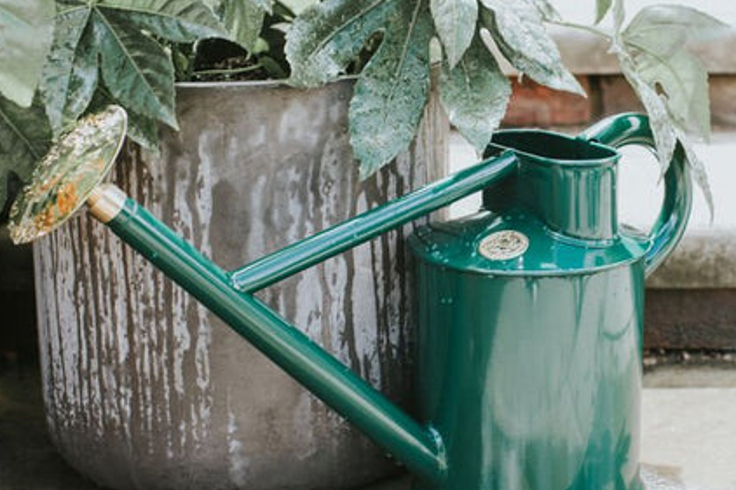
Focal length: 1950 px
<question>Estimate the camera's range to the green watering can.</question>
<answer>4.7 ft</answer>
